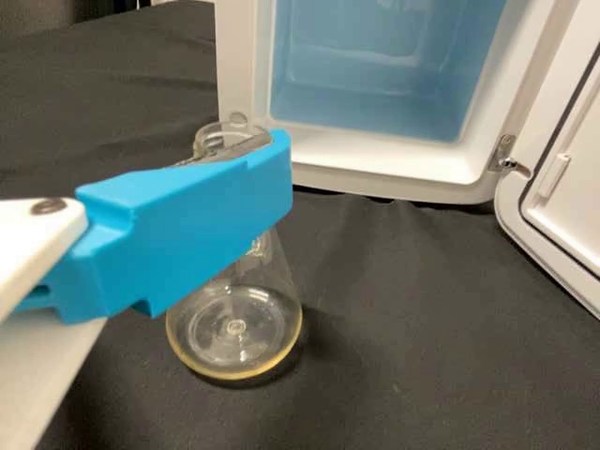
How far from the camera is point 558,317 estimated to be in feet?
0.962

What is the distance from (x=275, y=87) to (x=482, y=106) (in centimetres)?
20.8

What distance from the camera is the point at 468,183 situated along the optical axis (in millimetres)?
370

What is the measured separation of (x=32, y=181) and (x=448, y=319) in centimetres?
36.5

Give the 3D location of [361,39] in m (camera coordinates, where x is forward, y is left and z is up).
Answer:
(0.487, -0.077, 0.221)

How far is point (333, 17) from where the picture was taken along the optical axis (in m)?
0.474

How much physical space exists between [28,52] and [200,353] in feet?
2.026

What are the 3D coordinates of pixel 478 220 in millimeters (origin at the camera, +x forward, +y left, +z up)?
(377, -167, 5)

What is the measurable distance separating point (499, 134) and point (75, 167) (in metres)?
0.381

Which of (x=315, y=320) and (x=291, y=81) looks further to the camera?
(x=291, y=81)

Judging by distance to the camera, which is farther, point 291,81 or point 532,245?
point 291,81

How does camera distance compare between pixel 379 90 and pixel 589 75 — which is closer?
pixel 589 75

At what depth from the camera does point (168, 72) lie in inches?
23.23

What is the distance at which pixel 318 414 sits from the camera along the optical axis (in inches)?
8.74

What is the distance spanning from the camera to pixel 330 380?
23.9 centimetres

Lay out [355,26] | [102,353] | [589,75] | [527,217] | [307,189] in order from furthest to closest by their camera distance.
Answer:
1. [355,26]
2. [307,189]
3. [527,217]
4. [589,75]
5. [102,353]

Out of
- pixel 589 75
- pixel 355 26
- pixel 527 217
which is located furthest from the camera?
pixel 355 26

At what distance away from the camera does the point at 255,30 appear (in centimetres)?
31.3

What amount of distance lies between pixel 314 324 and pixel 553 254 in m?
0.195

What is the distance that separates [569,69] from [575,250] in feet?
0.418

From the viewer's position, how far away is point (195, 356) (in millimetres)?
223

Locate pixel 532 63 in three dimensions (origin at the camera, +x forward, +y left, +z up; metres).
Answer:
(0.307, -0.175, 0.121)

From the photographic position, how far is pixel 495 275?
0.323 m
